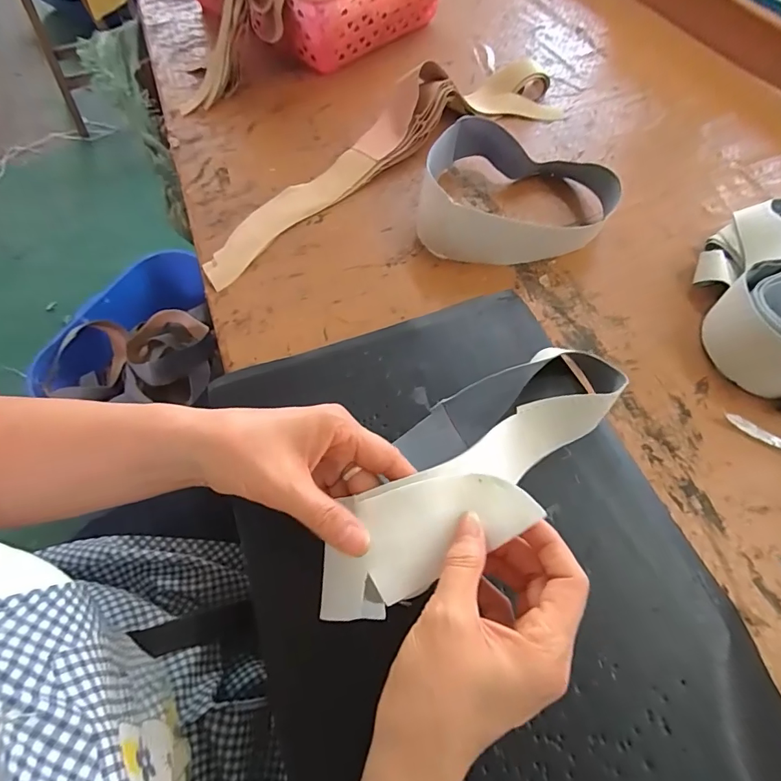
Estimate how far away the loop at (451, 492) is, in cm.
31.9
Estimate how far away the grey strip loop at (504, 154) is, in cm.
51.7
